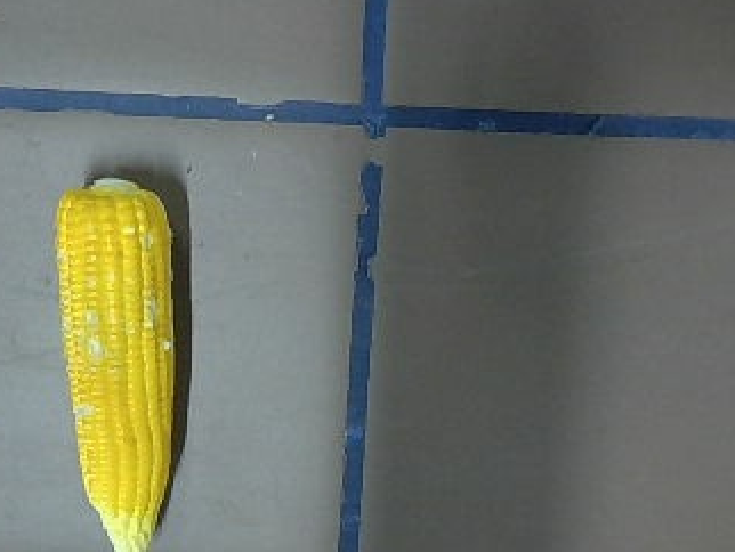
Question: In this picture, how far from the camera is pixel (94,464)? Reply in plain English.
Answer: Approximately 49.0 cm.

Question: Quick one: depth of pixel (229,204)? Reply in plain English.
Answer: Maybe 49.6 cm.

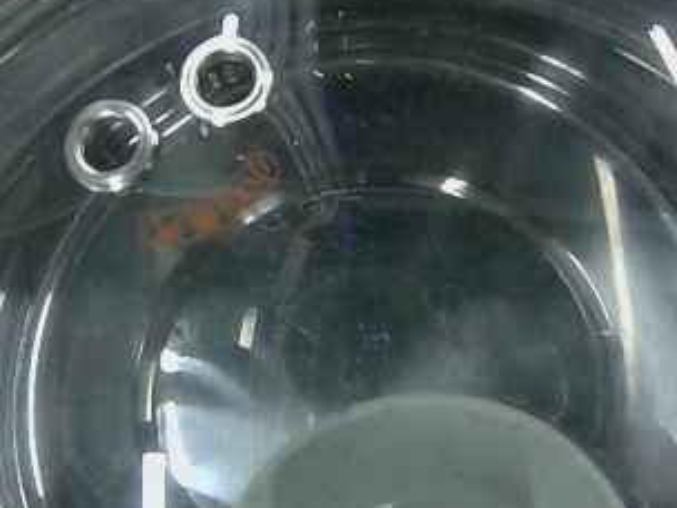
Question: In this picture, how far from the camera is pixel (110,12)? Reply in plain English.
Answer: Approximately 18.6 cm.

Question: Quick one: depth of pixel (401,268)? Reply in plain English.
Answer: Maybe 20.9 cm.

